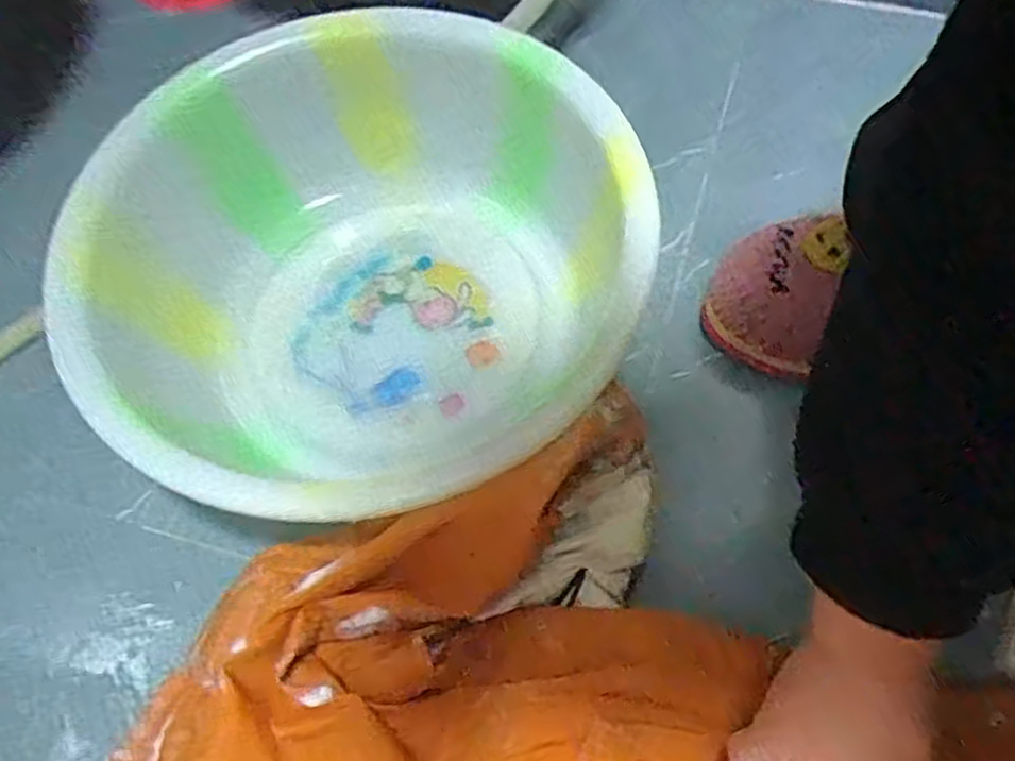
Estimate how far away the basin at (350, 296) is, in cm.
53.8
